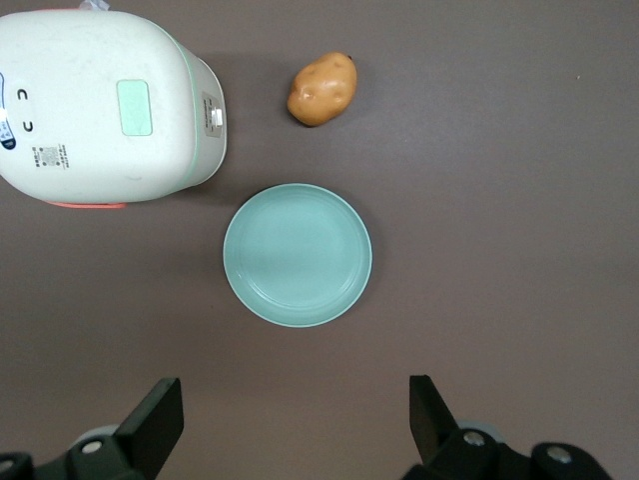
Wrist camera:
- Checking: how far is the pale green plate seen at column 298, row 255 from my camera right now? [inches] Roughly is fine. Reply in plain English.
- I'd say 21 inches.
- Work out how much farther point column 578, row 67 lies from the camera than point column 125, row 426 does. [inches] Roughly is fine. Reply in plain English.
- 14 inches farther.
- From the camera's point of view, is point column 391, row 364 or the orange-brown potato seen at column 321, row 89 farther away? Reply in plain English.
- Farther: point column 391, row 364
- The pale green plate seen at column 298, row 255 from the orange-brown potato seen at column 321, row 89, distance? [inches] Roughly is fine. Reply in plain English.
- roughly 8 inches
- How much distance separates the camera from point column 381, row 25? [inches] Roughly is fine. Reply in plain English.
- 18 inches from the camera.
